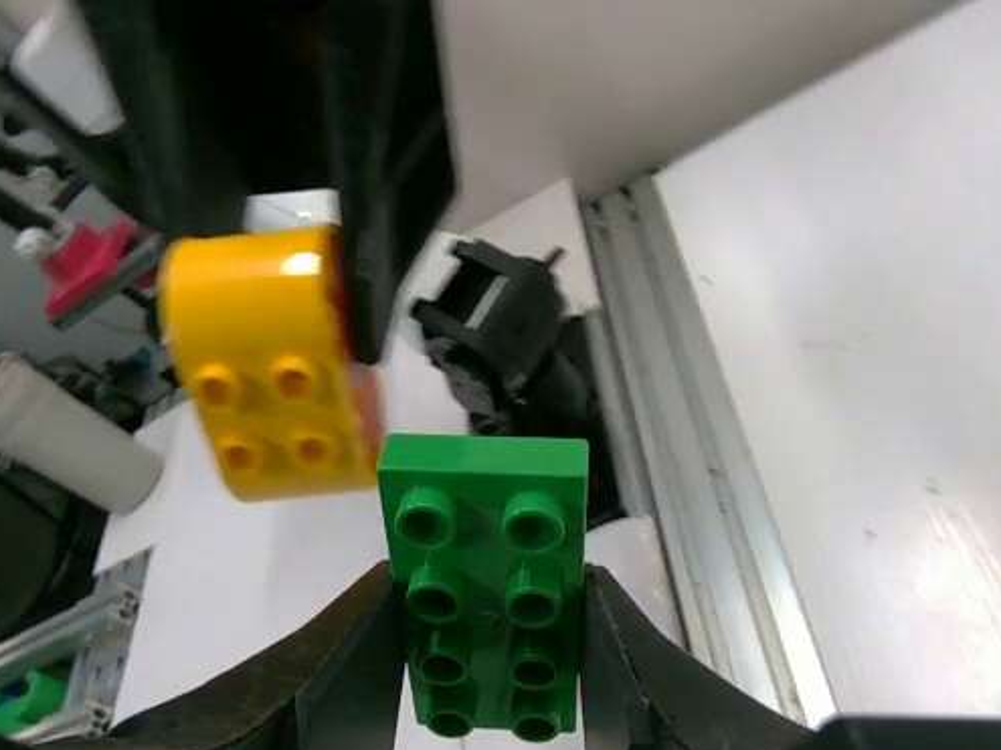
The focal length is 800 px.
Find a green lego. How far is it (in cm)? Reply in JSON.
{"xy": [486, 514], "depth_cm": 12.3}
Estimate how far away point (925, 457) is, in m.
0.425
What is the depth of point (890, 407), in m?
0.453
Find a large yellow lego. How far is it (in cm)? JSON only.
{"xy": [251, 304], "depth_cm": 15.6}
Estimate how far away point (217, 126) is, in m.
0.190
